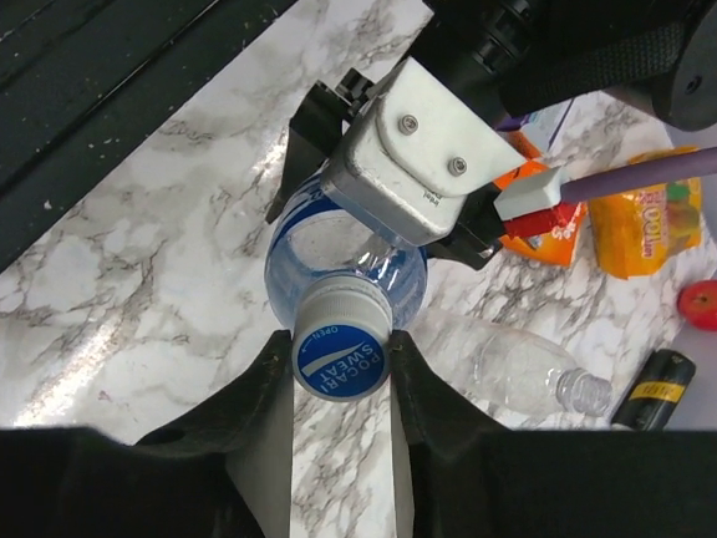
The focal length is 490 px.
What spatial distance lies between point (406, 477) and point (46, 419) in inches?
14.93

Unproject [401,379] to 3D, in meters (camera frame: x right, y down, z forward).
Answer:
(0.009, 0.023, 0.103)

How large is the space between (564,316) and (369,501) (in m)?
0.331

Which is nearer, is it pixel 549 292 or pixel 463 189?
pixel 463 189

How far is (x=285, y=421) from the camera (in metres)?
0.106

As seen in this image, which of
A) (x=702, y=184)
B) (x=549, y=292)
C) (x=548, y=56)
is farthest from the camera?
(x=702, y=184)

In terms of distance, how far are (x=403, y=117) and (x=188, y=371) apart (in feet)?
1.062

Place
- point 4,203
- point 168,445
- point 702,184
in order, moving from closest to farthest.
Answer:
1. point 168,445
2. point 4,203
3. point 702,184

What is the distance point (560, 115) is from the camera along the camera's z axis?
1.706 ft

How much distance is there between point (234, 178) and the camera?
401 millimetres

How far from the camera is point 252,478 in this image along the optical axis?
74 mm

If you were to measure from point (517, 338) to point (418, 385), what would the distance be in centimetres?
30.2

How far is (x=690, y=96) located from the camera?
156 mm

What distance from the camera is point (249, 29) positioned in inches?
15.70

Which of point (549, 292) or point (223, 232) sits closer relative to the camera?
point (223, 232)

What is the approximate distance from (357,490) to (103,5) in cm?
47.0

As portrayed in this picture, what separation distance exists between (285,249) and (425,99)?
6.9 cm

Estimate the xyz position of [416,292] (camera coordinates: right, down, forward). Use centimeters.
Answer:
(2.1, 0.9, 18.0)

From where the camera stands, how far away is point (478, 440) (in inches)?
1.52

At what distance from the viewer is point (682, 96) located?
0.155 metres

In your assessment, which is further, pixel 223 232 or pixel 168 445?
pixel 223 232

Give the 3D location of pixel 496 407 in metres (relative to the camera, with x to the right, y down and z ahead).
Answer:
(0.164, 0.165, 0.575)

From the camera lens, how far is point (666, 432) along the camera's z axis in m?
0.034
